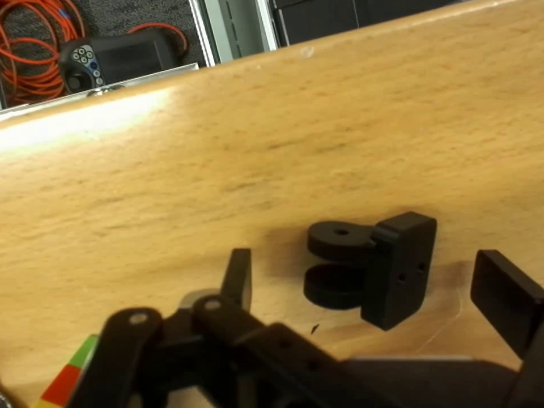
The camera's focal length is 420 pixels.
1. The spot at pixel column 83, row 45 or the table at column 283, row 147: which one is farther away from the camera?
spot at pixel column 83, row 45
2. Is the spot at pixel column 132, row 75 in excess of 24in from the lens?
yes
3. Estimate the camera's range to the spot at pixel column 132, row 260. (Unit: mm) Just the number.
175
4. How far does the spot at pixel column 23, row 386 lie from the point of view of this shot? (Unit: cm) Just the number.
20
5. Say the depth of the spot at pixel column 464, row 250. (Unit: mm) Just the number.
164
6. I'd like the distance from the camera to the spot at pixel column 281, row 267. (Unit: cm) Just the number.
17
